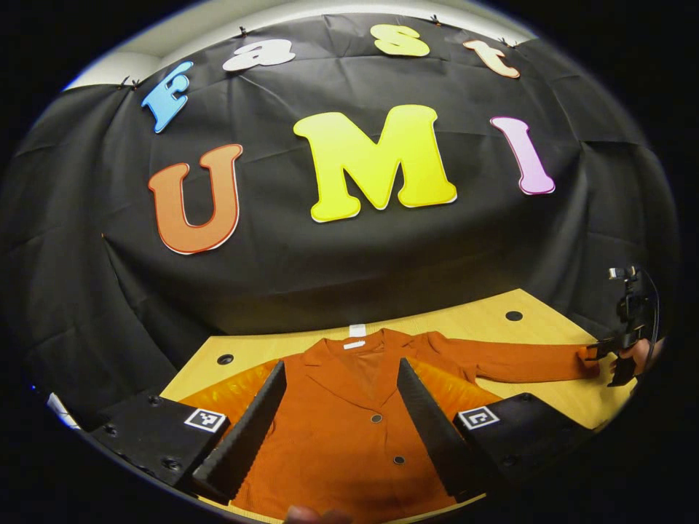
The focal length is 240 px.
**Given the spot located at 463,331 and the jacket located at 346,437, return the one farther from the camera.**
spot located at 463,331

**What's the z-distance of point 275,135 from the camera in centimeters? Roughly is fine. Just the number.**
47

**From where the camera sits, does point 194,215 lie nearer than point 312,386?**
No

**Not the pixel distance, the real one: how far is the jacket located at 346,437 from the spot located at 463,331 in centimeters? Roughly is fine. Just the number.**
40

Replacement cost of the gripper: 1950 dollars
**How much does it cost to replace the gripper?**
Replacing the gripper costs 1950 dollars.

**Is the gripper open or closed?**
The gripper is open.

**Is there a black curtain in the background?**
Yes, a black curtain hangs in the background.

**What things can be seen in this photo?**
Jacket, table, gripper jaws, black curtain, colourful letters

